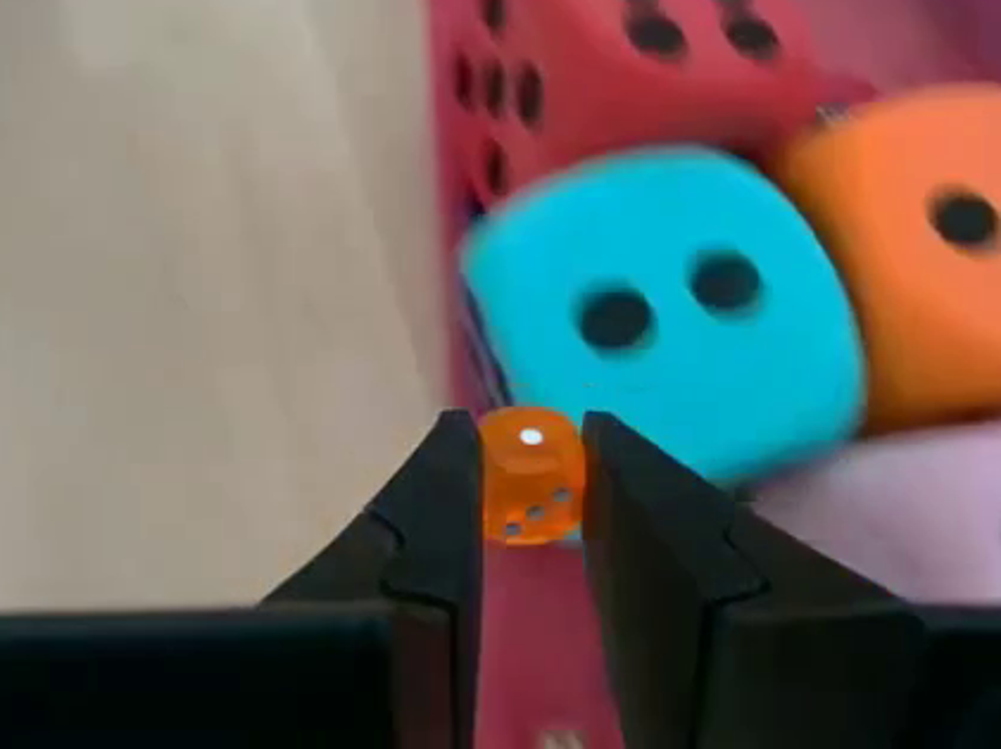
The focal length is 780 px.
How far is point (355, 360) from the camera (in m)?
0.256
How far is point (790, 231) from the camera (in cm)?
18.1
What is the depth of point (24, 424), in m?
0.248
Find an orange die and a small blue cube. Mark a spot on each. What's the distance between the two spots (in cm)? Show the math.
Orange die: at (973, 200), depth ≈ 18.4 cm
Small blue cube: at (650, 277), depth ≈ 17.6 cm
Gap across the image ≈ 8.2 cm
Depth gap = 18.4 - 17.6 = 0.8 cm
Straight-line distance = √(gap across the image² + depth gap²) = √(8.2² + 0.8²) = 8.2 cm
